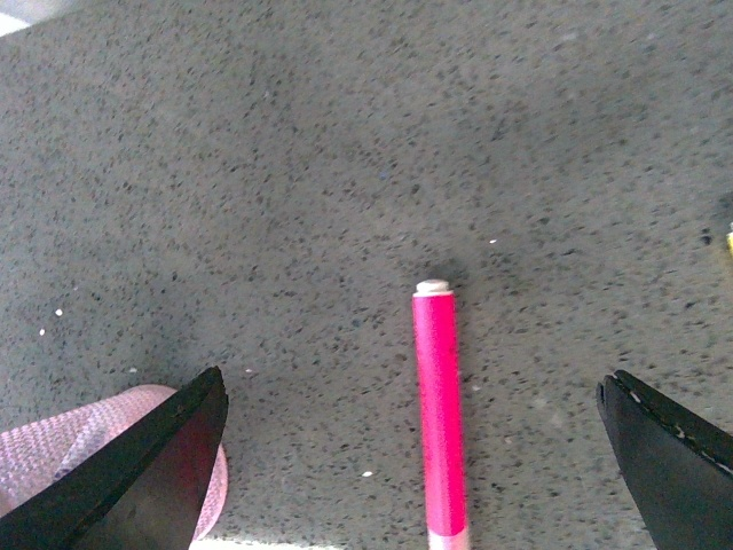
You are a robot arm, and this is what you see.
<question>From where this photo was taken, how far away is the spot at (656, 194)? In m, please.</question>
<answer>0.16 m from the camera.</answer>
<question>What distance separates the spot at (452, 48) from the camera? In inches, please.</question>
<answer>I'd say 7 in.</answer>
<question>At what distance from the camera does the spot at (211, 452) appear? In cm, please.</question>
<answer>About 9 cm from the camera.</answer>
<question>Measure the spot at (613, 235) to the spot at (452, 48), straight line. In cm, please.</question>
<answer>Around 10 cm, point to point.</answer>
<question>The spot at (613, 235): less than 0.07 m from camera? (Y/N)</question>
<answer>N</answer>
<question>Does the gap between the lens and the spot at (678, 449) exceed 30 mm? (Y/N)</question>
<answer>Y</answer>
